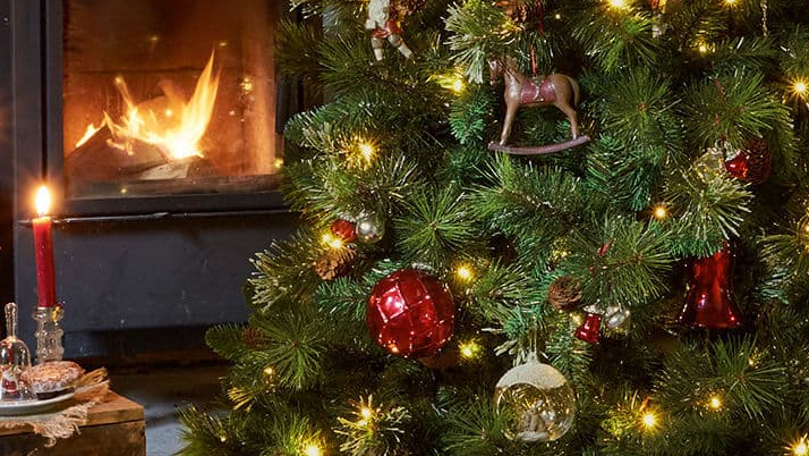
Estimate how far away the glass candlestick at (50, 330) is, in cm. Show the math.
Edges: (48, 306), (51, 362)
Real size ≈ 7.5 cm
Apparent size = √((51 − 48)² + (362 − 306)²) = 56 px
Focal length ≈ 1850 px
Depth = focal length × real size ÷ apparent size = 1850 × 7.5 ÷ 56 = 247.8 cm
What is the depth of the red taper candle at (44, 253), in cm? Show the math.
Edges: (41, 183), (47, 308)
Real size ≈ 15.9 cm
Apparent size = √((47 − 41)² + (308 − 183)²) = 125 px
Depth = focal length × real size ÷ apparent size = 1850 × 15.9 ÷ 125 = 235.3 cm
